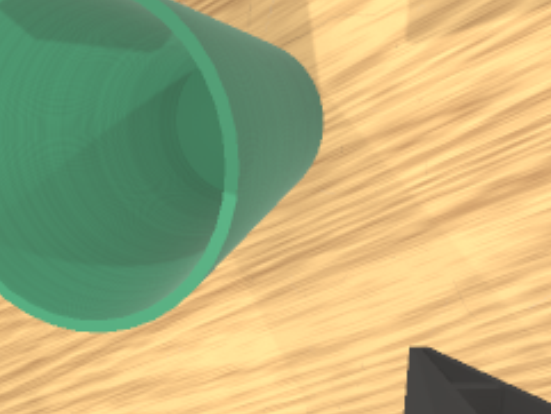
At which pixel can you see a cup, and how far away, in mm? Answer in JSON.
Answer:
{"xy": [108, 145], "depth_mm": 239}

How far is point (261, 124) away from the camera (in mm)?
174

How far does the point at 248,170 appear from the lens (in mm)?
162

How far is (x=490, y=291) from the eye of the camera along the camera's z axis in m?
0.254

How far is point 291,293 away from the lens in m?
0.276

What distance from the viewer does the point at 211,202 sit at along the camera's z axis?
261mm
